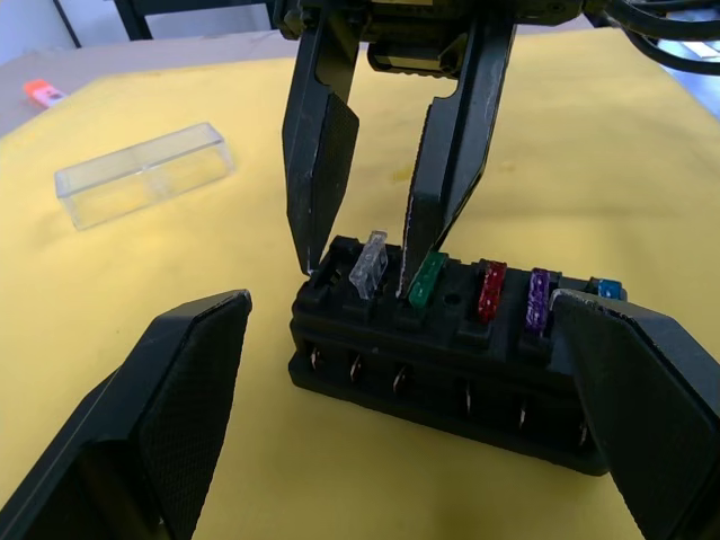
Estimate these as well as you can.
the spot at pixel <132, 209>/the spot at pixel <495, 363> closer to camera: The spot at pixel <495, 363>
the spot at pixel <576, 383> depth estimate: 9.3 centimetres
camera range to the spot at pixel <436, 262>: 13.5 centimetres
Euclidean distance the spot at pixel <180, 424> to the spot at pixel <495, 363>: 7.6 centimetres
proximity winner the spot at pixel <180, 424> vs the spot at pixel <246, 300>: The spot at pixel <180, 424>
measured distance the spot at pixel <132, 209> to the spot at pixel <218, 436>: 20.8 centimetres
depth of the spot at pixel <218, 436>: 8.1 centimetres
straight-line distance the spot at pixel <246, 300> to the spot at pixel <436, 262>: 6.1 centimetres
